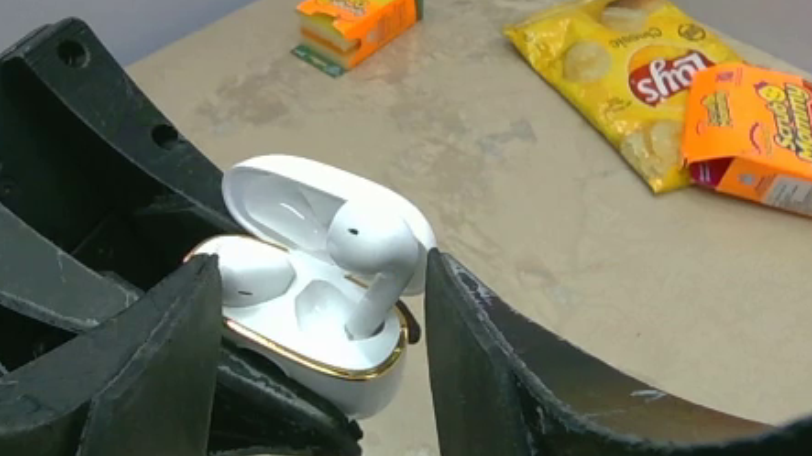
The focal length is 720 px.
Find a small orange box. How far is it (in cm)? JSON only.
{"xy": [748, 134], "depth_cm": 54.0}
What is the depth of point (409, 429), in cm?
47.3
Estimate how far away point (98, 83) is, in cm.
18.6
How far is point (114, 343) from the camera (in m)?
0.094
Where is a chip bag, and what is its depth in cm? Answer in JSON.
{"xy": [624, 52], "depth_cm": 65.7}
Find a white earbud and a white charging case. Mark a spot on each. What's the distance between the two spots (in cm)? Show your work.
White earbud: pixel (374, 244), depth ≈ 14.7 cm
White charging case: pixel (285, 198), depth ≈ 16.1 cm
Gap across the image ≈ 2.1 cm
Depth gap = 16.1 − 14.7 = 1.4 cm
Total distance = √(gap across the image² + depth gap²) = √(2.1² + 1.4²) = 2.5 cm
